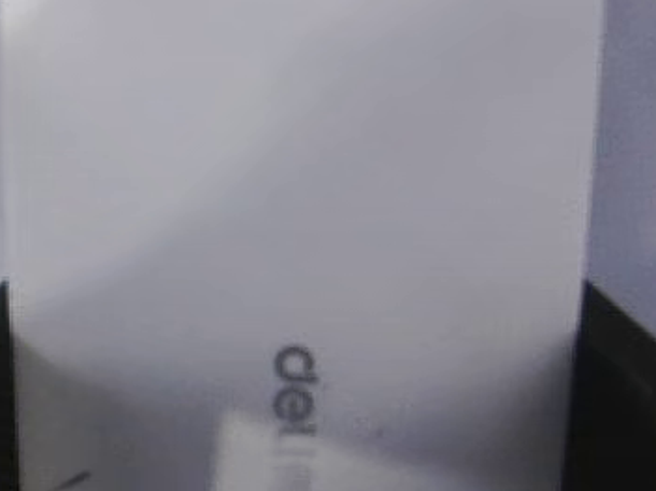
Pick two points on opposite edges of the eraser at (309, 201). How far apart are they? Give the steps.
True span ~ 5.9 cm
Edge pixels: (6, 201), (587, 201)
Span in the image = 587 - 6 = 581 px
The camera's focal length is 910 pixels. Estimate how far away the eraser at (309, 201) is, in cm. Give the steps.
Distance from the camera = focal length * true span / span in the image = 910 * 5.9 / 581 = 9.2 cm
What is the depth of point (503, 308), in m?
0.096
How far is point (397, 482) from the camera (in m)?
0.099
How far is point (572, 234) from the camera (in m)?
0.094
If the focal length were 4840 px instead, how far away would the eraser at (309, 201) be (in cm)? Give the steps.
Distance from the camera = focal length * true span / span in the image = 4840 * 5.9 / 581 = 49.1 cm
